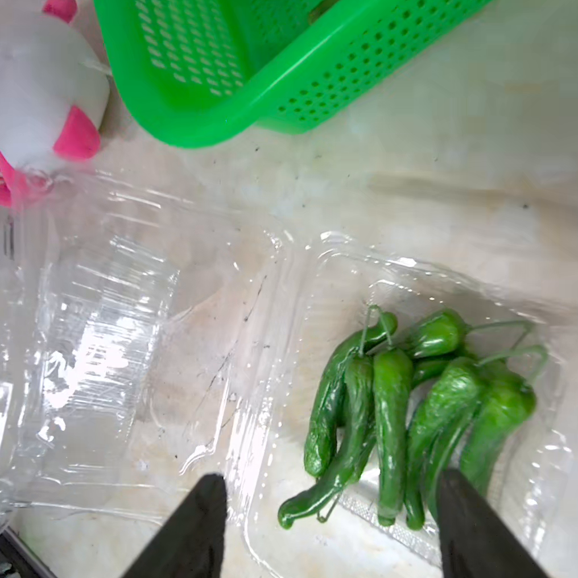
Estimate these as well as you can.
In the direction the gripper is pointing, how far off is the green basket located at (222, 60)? 9.6 in.
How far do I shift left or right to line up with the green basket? Left: 2.9 in.
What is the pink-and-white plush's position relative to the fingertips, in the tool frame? Left: 9.9 in; up: 2.3 in; forward: 10.5 in.
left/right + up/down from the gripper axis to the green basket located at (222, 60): Left: 2.9 in; up: 4.0 in.
